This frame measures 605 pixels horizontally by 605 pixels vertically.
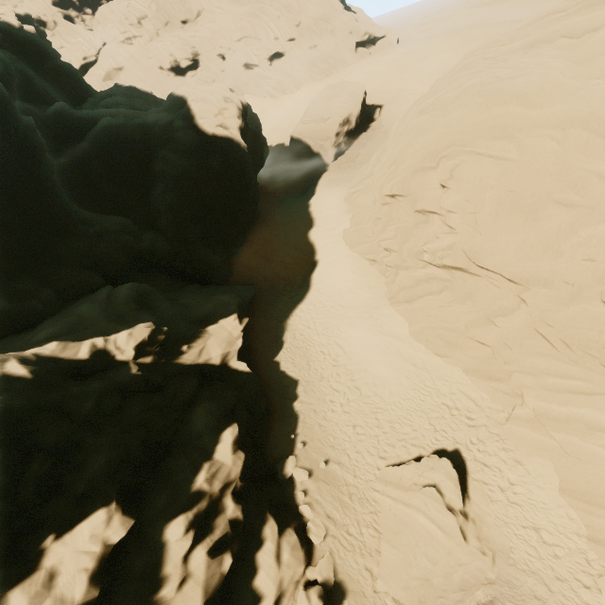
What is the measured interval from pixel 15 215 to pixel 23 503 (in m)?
16.8

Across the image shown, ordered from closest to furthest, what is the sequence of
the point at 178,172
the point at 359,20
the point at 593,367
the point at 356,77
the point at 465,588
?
the point at 465,588 → the point at 593,367 → the point at 178,172 → the point at 356,77 → the point at 359,20

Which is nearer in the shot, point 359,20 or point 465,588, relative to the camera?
point 465,588

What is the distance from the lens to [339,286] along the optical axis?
21922mm

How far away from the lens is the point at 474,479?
39.9 ft

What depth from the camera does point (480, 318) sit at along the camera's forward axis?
14172 mm

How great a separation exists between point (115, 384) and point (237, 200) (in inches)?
739

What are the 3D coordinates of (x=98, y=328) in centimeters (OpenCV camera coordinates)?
(-979, 125, 1454)

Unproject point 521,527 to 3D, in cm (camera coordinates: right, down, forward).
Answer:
(782, 806, 1081)

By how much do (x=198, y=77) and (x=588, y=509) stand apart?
72.9 meters

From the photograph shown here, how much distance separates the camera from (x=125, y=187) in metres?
25.4

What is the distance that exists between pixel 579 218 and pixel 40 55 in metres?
47.5

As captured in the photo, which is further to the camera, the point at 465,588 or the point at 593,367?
the point at 593,367

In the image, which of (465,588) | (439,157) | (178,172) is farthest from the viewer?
(178,172)

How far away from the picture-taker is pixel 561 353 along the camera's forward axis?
11.7 m

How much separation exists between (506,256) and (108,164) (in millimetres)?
28776

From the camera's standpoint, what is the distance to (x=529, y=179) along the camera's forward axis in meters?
11.1

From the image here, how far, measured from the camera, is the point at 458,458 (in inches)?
508

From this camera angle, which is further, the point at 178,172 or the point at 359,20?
the point at 359,20

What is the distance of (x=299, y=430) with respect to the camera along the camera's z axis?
15547mm

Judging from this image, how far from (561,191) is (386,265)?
9.39 metres

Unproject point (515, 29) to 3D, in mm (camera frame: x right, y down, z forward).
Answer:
(9860, -12615, 13992)

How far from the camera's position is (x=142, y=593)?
339 inches
